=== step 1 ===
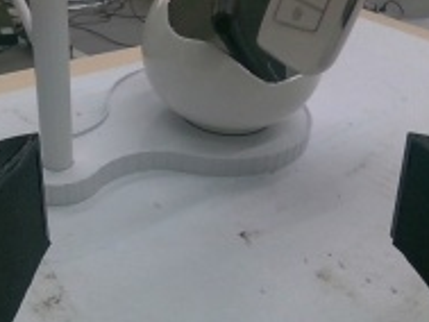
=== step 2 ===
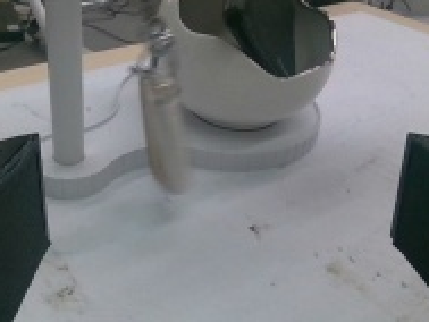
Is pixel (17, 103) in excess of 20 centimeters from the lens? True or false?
true
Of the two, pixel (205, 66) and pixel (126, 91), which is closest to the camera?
pixel (205, 66)
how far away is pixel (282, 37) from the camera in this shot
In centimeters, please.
35.8 centimeters
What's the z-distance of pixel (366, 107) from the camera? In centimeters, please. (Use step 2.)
46.6 centimeters
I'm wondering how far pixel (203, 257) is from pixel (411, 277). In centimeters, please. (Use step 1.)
12.0 centimeters
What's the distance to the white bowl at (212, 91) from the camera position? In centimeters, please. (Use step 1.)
32.5 centimeters
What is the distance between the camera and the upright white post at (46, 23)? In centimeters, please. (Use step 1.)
25.9 centimeters
